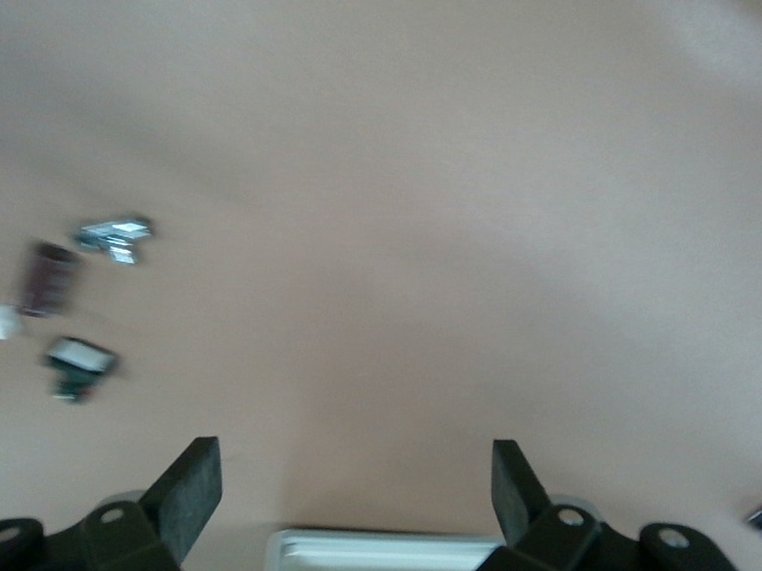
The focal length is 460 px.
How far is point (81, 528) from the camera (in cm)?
10.1
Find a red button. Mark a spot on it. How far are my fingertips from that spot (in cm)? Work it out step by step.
Where the fingertips would meet: pixel (355, 464), depth ≈ 16.4 cm
Red button: pixel (49, 281), depth ≈ 39.7 cm
Ahead = object depth - fingertip depth = 39.7 - 16.4 = 23.3 cm
Right of the fingertips ≈ -28.1 cm
Down from the fingertips ≈ -7.0 cm
Straight-line distance = √(ahead² + right² + down²) = √(23.3² + (-28.1)² + (-7.0)²) = 37.2 cm
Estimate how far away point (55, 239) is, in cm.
40.2
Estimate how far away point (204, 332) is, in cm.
44.5
